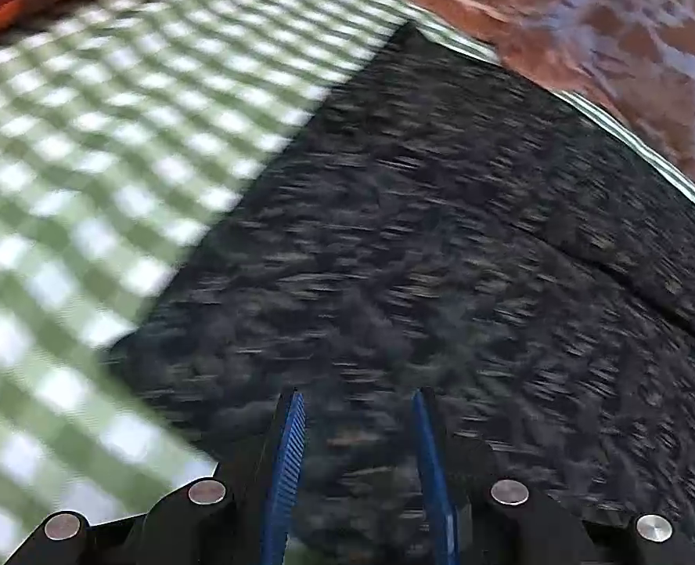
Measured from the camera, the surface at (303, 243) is 8.2 inches away.
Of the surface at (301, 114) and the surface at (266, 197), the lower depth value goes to the surface at (266, 197).
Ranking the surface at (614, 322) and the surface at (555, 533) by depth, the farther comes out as the surface at (614, 322).
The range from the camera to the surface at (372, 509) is 5.9 inches.
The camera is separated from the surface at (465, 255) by 9.0 inches.
